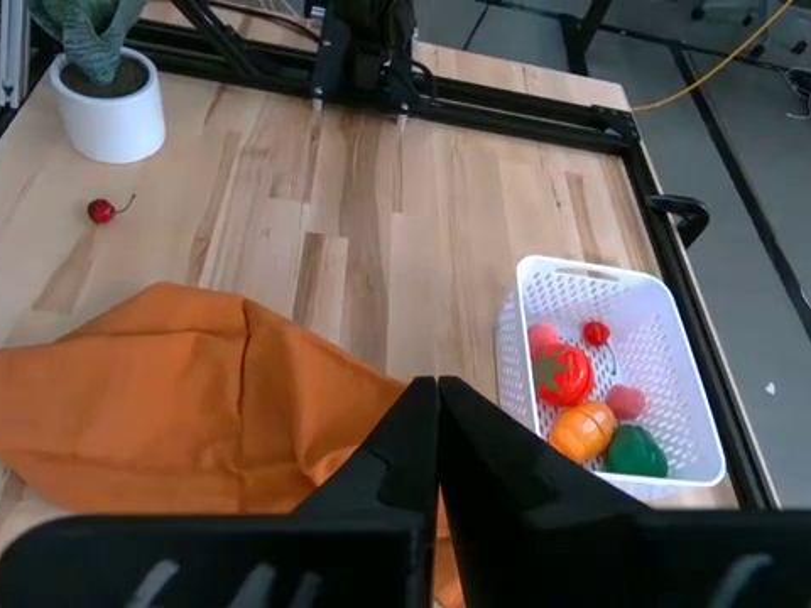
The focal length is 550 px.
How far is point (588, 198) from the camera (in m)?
0.68
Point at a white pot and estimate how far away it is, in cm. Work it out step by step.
Location: (115, 127)
Opposite edges: (61, 113), (158, 99)
Size in the image = √((158 − 61)² + (113 − 99)²) = 98 px
True size ≈ 8.8 cm
Distance from the camera = focal length × true size ÷ size in the image = 550 × 8.8 ÷ 98 = 49.4 cm
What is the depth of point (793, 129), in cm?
271.2
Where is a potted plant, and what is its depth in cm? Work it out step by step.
Location: (103, 76)
Opposite edges: (52, 86), (154, 68)
Size in the image = √((154 − 52)² + (86 − 68)²) = 104 px
True size ≈ 9.2 cm
Distance from the camera = focal length × true size ÷ size in the image = 550 × 9.2 ÷ 104 = 48.7 cm
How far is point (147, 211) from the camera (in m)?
0.53
